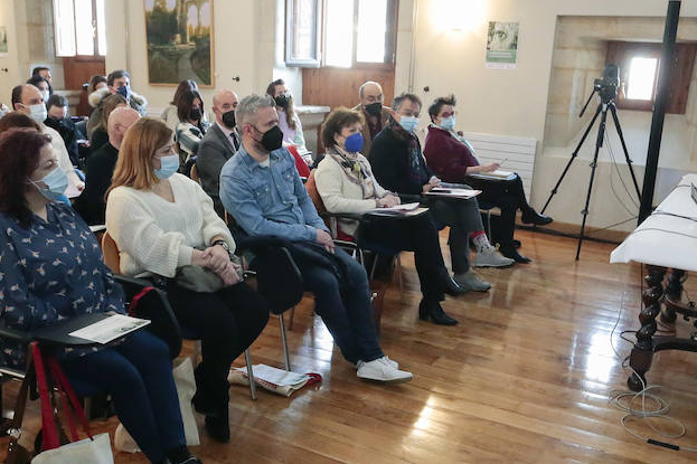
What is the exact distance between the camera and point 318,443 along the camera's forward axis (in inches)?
116

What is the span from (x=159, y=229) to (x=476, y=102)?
16.5 feet

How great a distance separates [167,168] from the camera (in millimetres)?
2985

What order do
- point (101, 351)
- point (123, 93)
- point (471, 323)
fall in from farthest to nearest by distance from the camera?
point (123, 93) > point (471, 323) > point (101, 351)

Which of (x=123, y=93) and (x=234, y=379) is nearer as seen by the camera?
(x=234, y=379)

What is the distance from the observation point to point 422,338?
417cm

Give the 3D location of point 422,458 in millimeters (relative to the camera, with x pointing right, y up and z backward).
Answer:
(286, -899, -2872)

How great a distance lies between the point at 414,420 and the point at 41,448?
62.1 inches

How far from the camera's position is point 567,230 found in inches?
281

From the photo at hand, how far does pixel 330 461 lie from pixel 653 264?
161cm

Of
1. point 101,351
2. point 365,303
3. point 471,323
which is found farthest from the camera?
point 471,323

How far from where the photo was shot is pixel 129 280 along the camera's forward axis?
280 centimetres

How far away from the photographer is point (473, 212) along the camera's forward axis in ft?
16.9

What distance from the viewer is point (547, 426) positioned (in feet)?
10.5

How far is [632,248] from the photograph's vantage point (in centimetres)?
328

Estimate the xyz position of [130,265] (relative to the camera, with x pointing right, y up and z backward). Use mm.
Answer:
(-875, -140, -2929)

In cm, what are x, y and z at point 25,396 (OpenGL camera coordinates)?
(-97, -49, -214)

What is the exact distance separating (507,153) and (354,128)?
326 cm

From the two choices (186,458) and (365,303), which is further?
(365,303)

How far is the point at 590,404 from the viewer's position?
3434 millimetres

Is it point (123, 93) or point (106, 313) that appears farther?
point (123, 93)

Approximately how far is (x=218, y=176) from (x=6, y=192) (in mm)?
1711

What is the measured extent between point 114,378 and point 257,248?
4.08 ft
